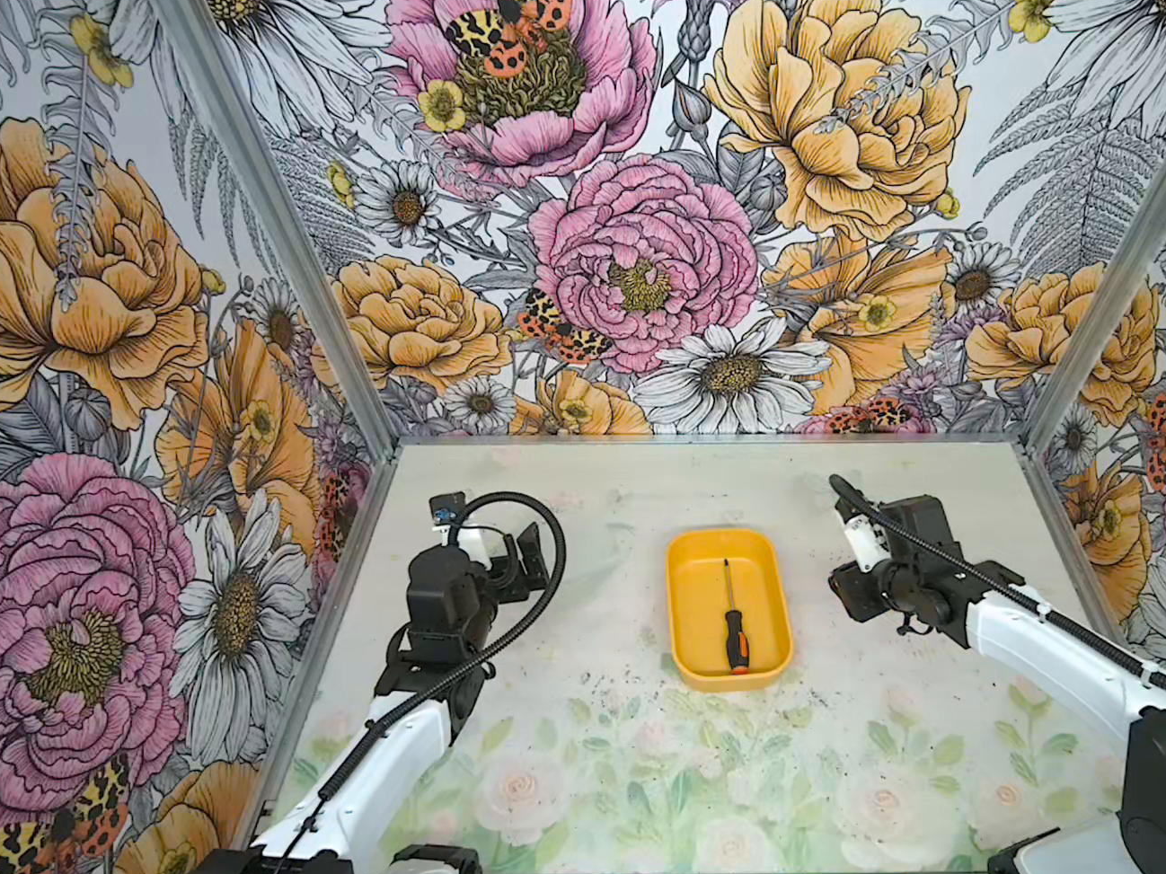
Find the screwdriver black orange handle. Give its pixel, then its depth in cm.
(737, 655), 93.6 cm
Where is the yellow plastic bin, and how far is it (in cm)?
(701, 593), 104.4 cm
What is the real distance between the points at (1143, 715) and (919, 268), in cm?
74.4
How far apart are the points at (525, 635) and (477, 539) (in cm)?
17.2
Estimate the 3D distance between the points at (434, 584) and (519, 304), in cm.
58.7
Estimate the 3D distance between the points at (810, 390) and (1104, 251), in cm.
47.4
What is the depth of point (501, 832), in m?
0.817
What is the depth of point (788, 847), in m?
0.810
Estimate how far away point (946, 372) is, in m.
1.174
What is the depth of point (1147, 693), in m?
0.477
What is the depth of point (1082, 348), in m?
1.103
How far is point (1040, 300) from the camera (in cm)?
106.6
